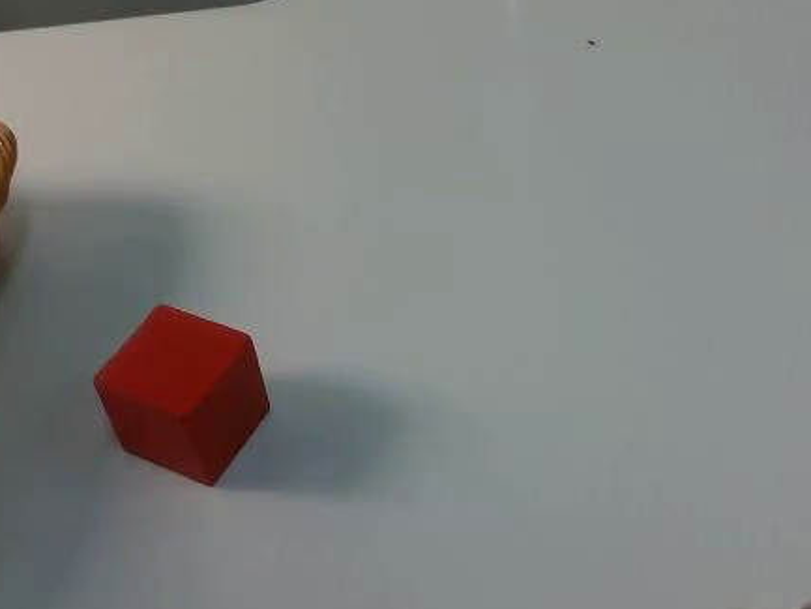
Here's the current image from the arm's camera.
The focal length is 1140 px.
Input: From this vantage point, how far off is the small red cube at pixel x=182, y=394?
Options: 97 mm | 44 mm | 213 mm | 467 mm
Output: 467 mm
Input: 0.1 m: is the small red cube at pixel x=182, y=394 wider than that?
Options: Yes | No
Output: No
